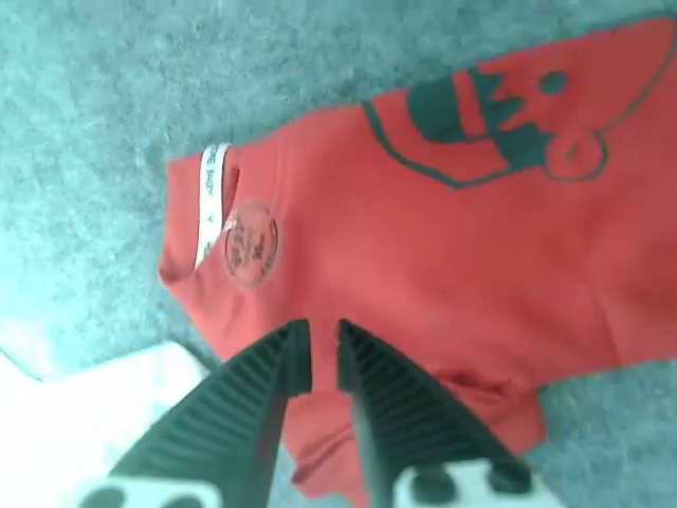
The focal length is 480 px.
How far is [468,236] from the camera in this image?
21.2 cm

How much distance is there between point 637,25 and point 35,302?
1.012 ft

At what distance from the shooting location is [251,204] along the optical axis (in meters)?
0.197

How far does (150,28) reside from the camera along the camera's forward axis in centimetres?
21.4

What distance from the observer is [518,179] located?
8.22 inches

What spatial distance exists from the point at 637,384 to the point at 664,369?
1.5 cm

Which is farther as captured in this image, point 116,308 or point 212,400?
point 116,308

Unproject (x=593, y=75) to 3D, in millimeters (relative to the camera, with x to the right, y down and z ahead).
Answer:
(112, -78, 208)

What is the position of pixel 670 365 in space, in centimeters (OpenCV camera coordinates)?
(16.3, 5.4, 23.4)

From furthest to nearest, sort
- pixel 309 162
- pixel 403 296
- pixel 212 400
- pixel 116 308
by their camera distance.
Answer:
pixel 116 308, pixel 403 296, pixel 309 162, pixel 212 400

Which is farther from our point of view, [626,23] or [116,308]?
[116,308]

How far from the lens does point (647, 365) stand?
0.234 metres

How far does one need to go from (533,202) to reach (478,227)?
0.087 feet

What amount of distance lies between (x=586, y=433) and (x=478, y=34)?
0.199m

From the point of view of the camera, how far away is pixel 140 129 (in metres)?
0.223

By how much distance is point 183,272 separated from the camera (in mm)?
206

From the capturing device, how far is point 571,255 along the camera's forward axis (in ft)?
0.709
